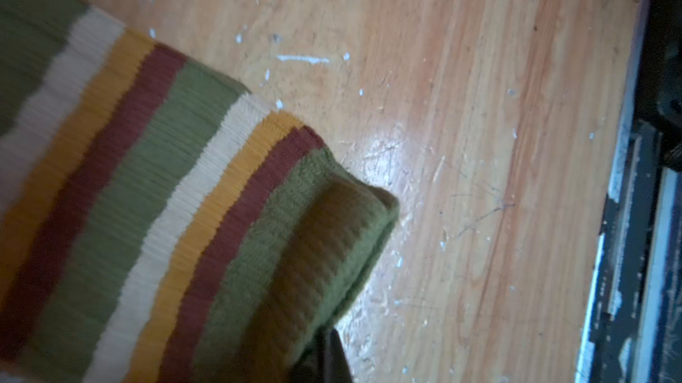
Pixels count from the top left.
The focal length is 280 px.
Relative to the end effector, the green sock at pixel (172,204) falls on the left.
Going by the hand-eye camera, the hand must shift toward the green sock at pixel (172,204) up.
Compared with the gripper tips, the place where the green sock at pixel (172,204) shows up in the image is higher.
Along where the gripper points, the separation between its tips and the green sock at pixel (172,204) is 0.017m.
